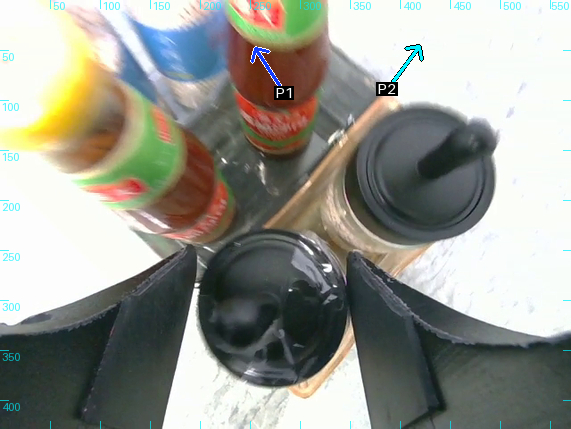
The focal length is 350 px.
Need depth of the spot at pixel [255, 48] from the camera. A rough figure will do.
0.14 m.

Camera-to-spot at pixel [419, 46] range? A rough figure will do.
0.28 m.

